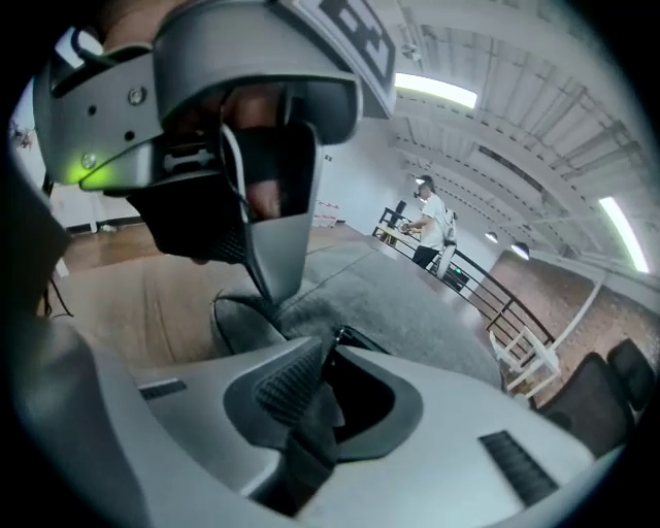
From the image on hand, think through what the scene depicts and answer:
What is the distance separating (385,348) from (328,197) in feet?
10.862

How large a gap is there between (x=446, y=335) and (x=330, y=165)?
3232 millimetres

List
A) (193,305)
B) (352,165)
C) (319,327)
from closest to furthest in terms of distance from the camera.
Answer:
(319,327) < (193,305) < (352,165)

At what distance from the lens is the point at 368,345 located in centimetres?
10.0

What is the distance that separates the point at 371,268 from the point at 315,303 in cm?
8.9

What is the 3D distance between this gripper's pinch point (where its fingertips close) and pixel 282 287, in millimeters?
45

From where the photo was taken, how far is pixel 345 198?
11.408ft

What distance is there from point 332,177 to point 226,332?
3.308 meters

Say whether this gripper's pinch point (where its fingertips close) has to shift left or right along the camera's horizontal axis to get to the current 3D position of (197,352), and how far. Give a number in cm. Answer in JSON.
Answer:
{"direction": "left", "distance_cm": 13.5}

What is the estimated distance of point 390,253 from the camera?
76.2 centimetres

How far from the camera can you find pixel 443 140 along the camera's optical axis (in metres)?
2.634

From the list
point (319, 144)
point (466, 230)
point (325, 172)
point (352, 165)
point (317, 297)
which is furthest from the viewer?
point (466, 230)

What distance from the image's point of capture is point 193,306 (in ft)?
0.531

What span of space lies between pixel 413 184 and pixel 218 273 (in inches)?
238.83

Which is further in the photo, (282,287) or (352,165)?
(352,165)

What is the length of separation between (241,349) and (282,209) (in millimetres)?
95

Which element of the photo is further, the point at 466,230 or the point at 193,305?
the point at 466,230

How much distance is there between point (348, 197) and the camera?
351.9 centimetres

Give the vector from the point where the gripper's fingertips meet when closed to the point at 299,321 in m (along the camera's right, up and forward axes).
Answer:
(-0.015, 0.010, 0.003)

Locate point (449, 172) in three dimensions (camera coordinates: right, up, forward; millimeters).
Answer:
(3490, 2613, 3471)

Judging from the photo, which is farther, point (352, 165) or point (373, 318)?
point (352, 165)

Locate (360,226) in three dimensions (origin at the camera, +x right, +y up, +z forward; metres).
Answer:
(0.922, 1.063, 4.437)

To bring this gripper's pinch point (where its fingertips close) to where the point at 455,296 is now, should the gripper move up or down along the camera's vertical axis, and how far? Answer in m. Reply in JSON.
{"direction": "down", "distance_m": 0.114}

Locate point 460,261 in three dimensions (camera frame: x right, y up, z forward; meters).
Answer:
(3.363, 0.028, 3.278)

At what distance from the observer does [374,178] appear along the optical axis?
388.4 cm

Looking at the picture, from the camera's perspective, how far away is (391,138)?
11.592ft

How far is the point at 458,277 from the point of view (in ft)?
9.876
